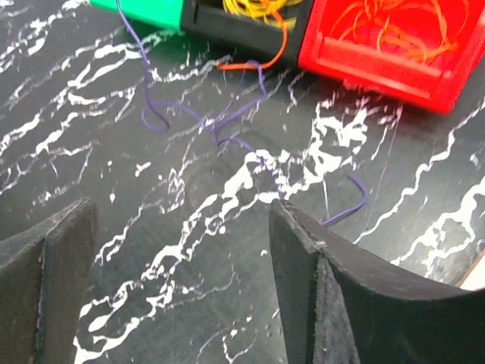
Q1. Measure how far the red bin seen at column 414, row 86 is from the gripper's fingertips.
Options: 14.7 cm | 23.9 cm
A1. 23.9 cm

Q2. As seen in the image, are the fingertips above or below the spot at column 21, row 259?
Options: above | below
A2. above

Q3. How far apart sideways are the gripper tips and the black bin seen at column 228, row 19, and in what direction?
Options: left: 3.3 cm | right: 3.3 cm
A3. right: 3.3 cm

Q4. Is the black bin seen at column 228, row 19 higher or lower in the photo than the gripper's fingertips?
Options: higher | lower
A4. higher

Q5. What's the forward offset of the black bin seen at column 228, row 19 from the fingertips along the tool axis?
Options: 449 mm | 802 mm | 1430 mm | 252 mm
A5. 252 mm

